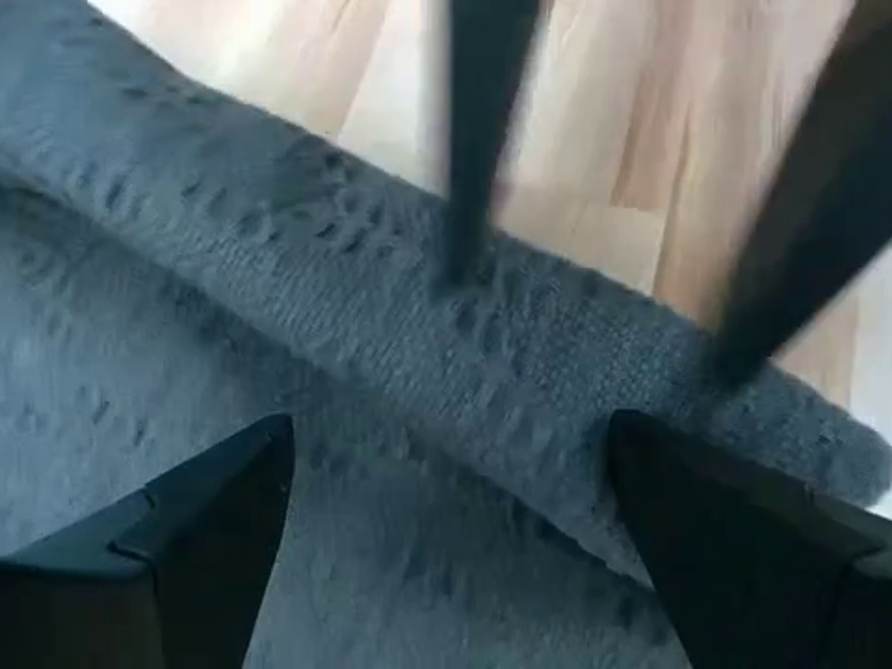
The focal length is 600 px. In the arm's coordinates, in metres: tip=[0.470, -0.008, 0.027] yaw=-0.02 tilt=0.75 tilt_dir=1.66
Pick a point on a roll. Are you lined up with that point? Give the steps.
Roll: at (549, 326)
Where the gripper would land if lowered straight down: (460, 446)
Offset right in the image ≈ 0.017 m
Offset up in the image ≈ 0.019 m
Image right, in the arm's axes = (cos(yaw), sin(yaw)) = (cos(-0.02), sin(-0.02)) = (1.000, -0.020)
Image up, in the arm's axes = (-sin(yaw), cos(yaw)) = (0.020, 1.000)
Move = offset right × image right + offset up × image up = 0.017 × (1.000, -0.020) + 0.019 × (0.020, 1.000) = (0.017, 0.019) m
New position = tip + move = (0.470, -0.008) + (0.017, 0.019) = (0.487, 0.011) m
Distance to move = √(0.017² + 0.019²) = 0.025 m
Lined up (within 0.02 m)? 0.025 ≥ 0.02, so no
